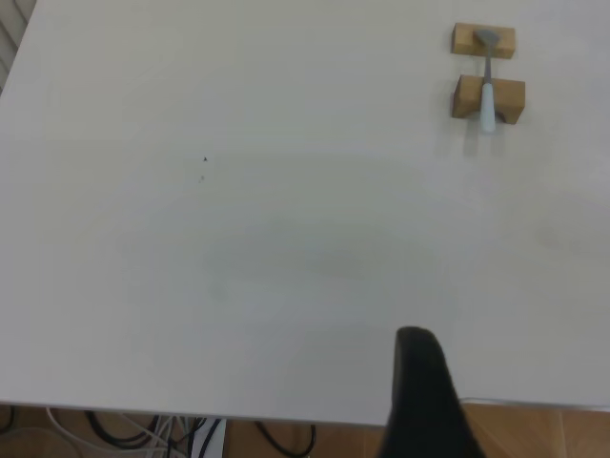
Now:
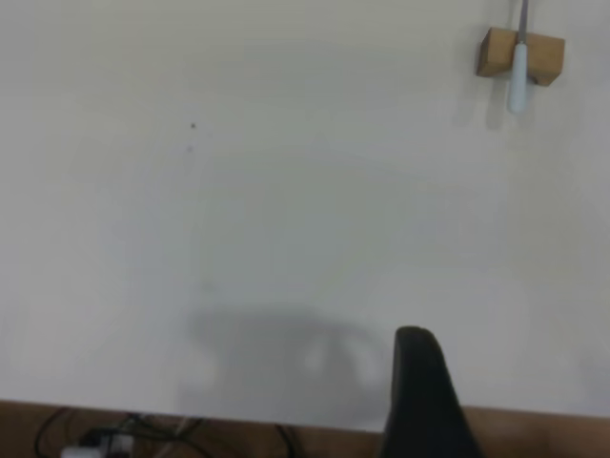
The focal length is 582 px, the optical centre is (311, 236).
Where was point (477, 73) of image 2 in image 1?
[452, 115]
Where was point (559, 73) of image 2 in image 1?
[523, 108]
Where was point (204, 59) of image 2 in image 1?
[217, 107]
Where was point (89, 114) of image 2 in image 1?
[113, 149]
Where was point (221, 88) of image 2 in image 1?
[231, 128]
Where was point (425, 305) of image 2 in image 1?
[420, 306]
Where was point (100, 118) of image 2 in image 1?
[123, 153]
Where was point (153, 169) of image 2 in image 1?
[168, 192]
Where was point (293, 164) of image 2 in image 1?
[293, 187]
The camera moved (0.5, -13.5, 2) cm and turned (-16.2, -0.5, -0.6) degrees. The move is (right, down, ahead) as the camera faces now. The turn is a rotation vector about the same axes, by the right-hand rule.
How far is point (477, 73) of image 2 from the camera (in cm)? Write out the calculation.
Same point in image 1: (452, 115)
Lens distortion: small
With the camera's turn undone = (452, 115) rotated by (16.2, 0.5, 0.6) degrees = (475, -71)
Parallax in y = -71 - 73 = -144 px
Pixels from centre = -71 - 236 = -307 px
Depth = (focal length * move down - pixels from centre * move ahead) / parallax = (582 * (-13.5) - (-307) * 2) / (-144) = (-7857 - (-614)) / (-144) = -7243 / (-144) = 50.3 cm
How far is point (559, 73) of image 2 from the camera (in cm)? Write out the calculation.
Same point in image 1: (523, 108)
Lens distortion: small
With the camera's turn undone = (523, 108) rotated by (16.2, 0.5, 0.6) degrees = (555, -80)
Parallax in y = -80 - 73 = -153 px
Pixels from centre = -80 - 236 = -316 px
Depth = (focal length * move down - pixels from centre * move ahead) / parallax = (582 * (-13.5) - (-316) * 2) / (-153) = (-7857 - (-632)) / (-153) = -7225 / (-153) = 47.2 cm
